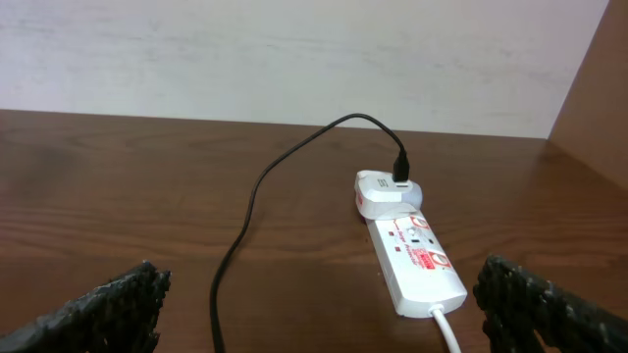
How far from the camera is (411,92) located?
0.595 m

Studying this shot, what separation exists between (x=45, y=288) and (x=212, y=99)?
1.289 feet

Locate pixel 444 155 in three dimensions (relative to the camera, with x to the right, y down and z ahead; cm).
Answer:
(23.5, -3.5, 56.0)

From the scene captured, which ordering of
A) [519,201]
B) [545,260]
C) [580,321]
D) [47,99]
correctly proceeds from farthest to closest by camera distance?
[47,99] > [519,201] > [545,260] > [580,321]

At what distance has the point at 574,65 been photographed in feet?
1.902

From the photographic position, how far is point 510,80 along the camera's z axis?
591 mm

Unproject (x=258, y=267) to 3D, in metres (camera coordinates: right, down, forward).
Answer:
(-0.052, 0.092, 0.316)

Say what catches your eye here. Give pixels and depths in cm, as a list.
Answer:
- wooden side wall (599, 78): 54.5 cm

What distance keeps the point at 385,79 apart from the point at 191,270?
0.456 metres

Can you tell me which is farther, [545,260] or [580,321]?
[545,260]

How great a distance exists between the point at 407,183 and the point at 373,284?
12.0 cm

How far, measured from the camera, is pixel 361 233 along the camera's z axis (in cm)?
36.9

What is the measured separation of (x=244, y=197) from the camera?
413 millimetres

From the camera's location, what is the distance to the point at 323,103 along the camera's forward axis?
59.9 centimetres

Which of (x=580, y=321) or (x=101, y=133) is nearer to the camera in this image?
(x=580, y=321)

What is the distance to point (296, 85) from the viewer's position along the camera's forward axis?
0.578 m

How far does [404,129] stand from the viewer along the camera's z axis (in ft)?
2.082

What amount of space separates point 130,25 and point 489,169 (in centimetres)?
63.5
